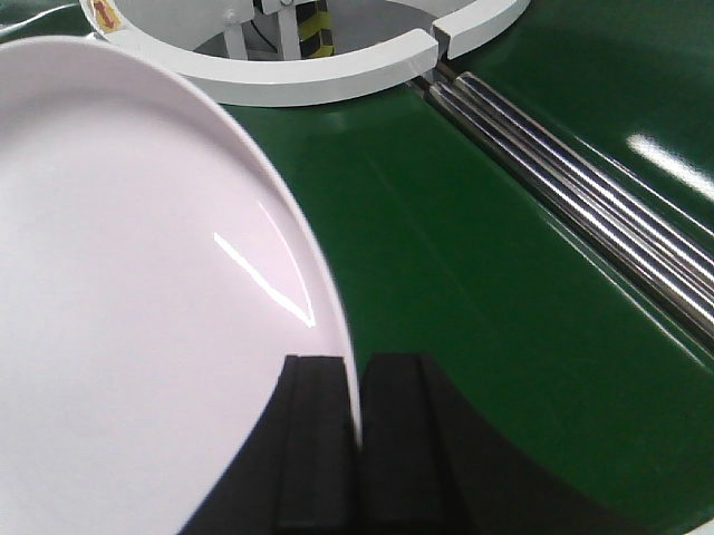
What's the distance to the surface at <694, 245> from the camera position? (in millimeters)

Roughly 499 mm.

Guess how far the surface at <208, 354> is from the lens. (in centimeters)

Roughly 16 cm.

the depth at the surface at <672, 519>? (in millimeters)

Roughly 366 mm.

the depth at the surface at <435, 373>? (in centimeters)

Roughly 10 cm.

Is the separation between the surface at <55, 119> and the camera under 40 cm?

Yep.

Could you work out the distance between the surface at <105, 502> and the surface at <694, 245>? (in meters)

Roughly 0.51 m.

